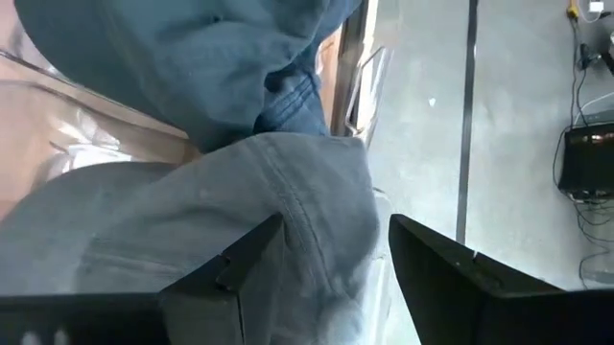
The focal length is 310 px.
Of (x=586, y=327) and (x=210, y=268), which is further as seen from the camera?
(x=210, y=268)

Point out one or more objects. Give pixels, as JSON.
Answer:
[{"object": "grey hat", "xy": [287, 206]}]

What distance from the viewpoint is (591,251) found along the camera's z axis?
83.66 inches

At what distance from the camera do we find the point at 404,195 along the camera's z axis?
144.0 cm

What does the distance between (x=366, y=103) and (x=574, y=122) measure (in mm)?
2507

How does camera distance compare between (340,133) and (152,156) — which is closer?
(152,156)

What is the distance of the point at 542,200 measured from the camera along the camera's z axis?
195.9cm

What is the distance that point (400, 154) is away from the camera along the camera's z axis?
144.6cm

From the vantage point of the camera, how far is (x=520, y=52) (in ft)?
6.41

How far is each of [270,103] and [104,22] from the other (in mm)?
96

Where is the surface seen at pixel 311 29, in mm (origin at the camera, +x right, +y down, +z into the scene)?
(-1, -92, 199)

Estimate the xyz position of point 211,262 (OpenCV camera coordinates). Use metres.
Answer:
(-0.023, 0.020, 0.069)

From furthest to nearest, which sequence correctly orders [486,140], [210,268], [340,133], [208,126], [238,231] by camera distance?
[486,140] → [340,133] → [208,126] → [238,231] → [210,268]

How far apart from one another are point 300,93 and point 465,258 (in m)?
0.20

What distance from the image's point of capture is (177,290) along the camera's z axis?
0.06 m

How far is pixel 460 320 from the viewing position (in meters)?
0.07

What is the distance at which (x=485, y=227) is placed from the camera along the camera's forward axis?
1.69 metres

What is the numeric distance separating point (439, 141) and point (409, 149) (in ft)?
0.70
